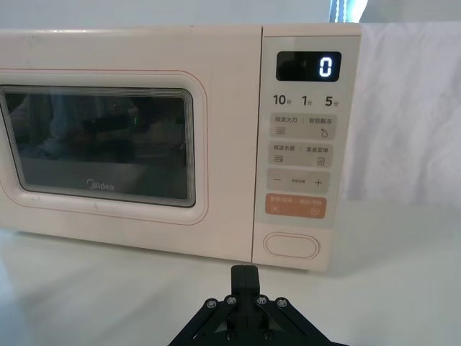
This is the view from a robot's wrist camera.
Prompt: How much distance separates the camera from the button near column 292, row 246? Roughly is fine. Tell me briefly.
Response: 12 in or so.

